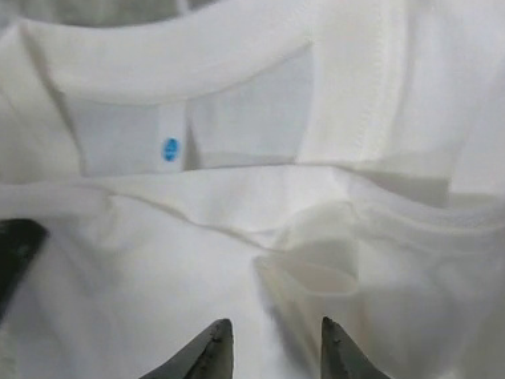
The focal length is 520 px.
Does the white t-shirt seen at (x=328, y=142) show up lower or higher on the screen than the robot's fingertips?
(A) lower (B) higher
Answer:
(B) higher
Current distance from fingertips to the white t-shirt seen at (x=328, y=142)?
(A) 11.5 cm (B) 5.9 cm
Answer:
(B) 5.9 cm
